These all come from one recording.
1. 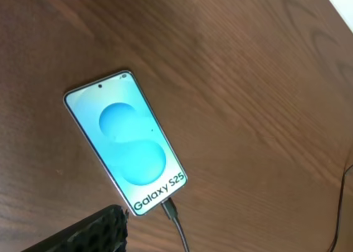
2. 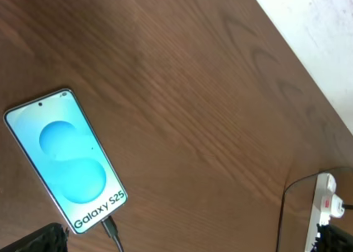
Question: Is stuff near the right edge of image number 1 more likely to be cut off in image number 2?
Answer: no

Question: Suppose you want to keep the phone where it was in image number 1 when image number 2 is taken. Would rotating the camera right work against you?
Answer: yes

